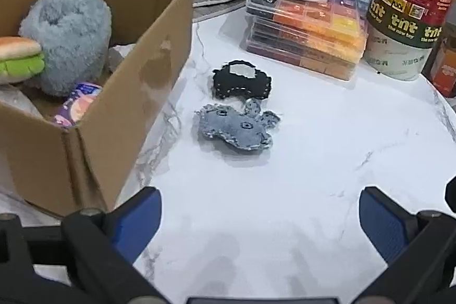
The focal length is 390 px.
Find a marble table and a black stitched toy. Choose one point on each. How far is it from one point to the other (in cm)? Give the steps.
Marble table: pixel (320, 149), depth ≈ 34.0 cm
Black stitched toy: pixel (241, 82), depth ≈ 36.6 cm
Gap in the image plane ≈ 9.3 cm
Depth gap = 36.6 − 34.0 = 2.6 cm
Total distance = √(gap in the image plane² + depth gap²) = √(9.3² + 2.6²) = 9.7 cm
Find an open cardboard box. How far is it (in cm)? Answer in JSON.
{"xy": [68, 164], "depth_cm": 17.4}
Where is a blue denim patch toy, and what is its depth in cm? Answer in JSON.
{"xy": [237, 125], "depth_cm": 30.9}
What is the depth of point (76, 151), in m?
0.173
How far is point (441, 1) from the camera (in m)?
0.396
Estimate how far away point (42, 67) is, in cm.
25.5
